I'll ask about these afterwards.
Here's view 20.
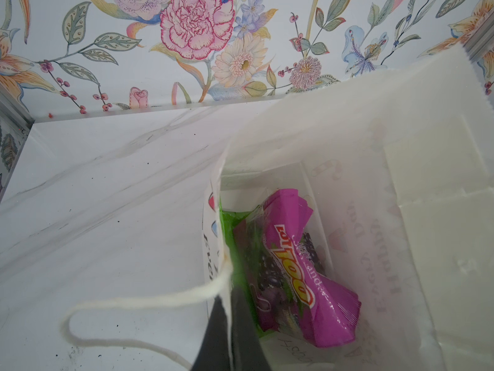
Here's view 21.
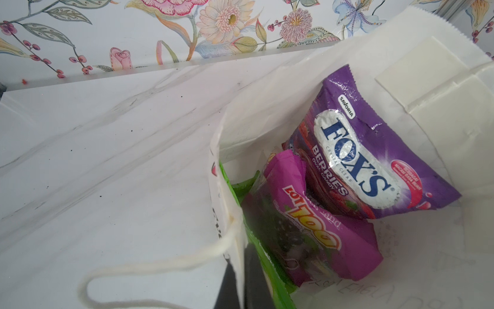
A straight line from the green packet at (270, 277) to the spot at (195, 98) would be 41.2 cm long.
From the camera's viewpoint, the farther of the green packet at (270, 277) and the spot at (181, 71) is the spot at (181, 71).
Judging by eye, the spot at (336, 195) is 18.4 cm from the camera.
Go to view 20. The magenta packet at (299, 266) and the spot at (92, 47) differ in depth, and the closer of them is the magenta packet at (299, 266).
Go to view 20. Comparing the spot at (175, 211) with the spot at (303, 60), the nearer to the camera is the spot at (175, 211).
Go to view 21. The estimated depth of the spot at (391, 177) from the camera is 16.0 cm.
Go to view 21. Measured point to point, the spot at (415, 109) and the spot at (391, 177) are 6.4 cm apart.
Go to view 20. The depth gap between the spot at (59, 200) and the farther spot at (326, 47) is 18.3 cm.
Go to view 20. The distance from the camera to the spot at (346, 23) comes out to 51.3 cm.
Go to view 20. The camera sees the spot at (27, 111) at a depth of 45.6 cm.
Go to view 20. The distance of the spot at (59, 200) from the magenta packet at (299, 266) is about 43.7 cm.
